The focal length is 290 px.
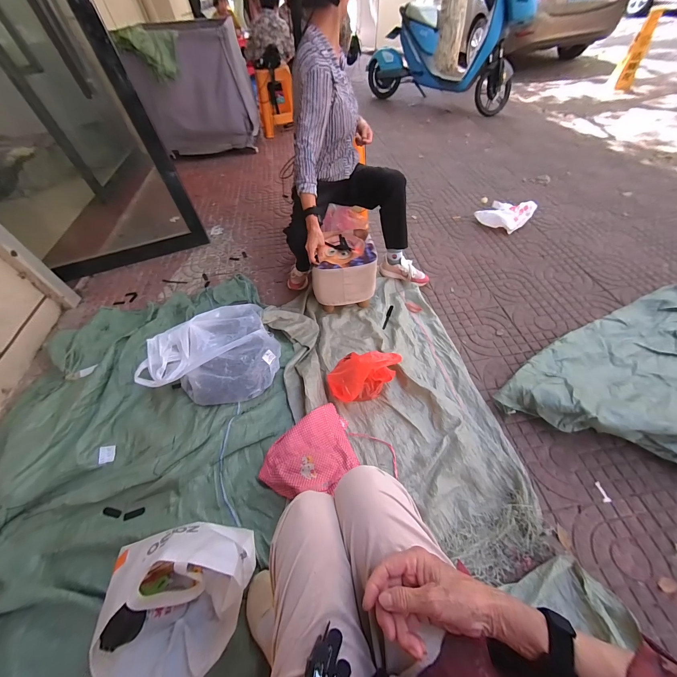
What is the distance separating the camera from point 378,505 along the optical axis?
0.414m

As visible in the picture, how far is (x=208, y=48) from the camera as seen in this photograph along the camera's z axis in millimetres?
1793

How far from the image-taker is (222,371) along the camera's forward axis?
0.944 meters

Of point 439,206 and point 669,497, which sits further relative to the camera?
point 439,206

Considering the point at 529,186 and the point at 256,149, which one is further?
the point at 256,149

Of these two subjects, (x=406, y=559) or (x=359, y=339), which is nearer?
(x=406, y=559)

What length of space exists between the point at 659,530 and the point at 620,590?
197 millimetres

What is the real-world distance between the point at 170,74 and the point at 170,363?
81.06 inches

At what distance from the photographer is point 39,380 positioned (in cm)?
103.8

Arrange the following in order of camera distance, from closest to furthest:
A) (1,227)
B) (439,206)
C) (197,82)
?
(1,227)
(439,206)
(197,82)

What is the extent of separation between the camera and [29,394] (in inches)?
38.82

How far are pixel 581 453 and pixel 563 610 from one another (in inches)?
15.60

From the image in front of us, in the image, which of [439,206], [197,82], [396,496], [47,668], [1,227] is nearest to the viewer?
[396,496]

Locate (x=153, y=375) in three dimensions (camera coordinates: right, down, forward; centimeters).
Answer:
(-57.7, 11.4, 89.1)

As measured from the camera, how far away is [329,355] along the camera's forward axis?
107.7cm

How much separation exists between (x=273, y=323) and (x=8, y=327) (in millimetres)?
962

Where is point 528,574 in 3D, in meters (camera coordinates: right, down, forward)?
(0.441, 0.548, 0.665)

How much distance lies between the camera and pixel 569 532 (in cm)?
72.4

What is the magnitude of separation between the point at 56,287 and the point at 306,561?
1.532m

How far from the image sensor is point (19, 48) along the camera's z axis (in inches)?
54.62

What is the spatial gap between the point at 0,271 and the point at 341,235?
50.44 inches

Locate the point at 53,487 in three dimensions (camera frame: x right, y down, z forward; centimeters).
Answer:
(-78.8, 41.2, 79.0)

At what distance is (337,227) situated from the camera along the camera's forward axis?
1.202m
